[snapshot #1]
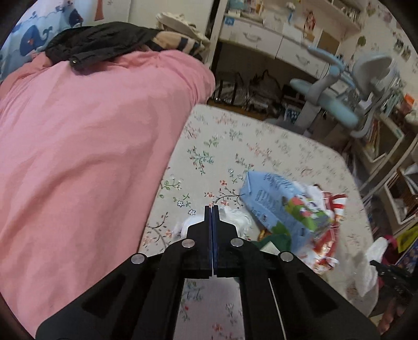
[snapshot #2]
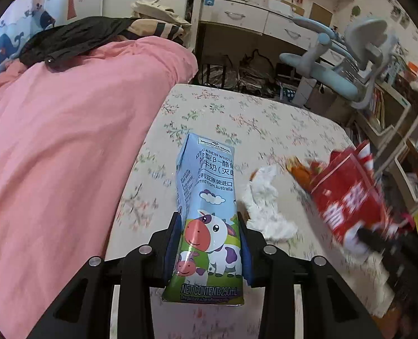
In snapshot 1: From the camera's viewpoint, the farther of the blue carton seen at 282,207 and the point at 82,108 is the point at 82,108.
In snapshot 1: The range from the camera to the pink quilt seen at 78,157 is 137 mm.
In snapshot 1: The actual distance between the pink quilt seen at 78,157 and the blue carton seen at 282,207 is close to 232 mm.
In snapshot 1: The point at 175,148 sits 261 mm from the camera.
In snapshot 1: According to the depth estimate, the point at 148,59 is 413 mm from the camera.
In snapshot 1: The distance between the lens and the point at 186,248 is 73 mm.
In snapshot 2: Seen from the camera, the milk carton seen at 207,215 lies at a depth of 89 mm.
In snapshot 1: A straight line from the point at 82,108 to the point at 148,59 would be 350 mm long.
